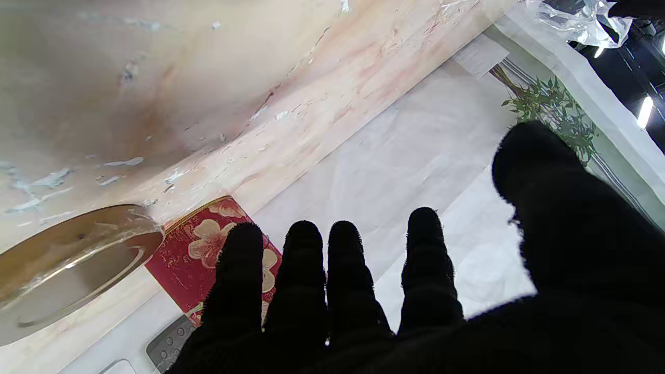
Would you say the point at (27,156) is behind the point at (111,149), depth-wise, from the camera's view? (yes/no)

no

What distance separates the point at (420,137) from the camera?

around 69.9 cm

Is the point at (25,245) located more distant from the camera compared to the point at (470,76)? (yes/no)

no

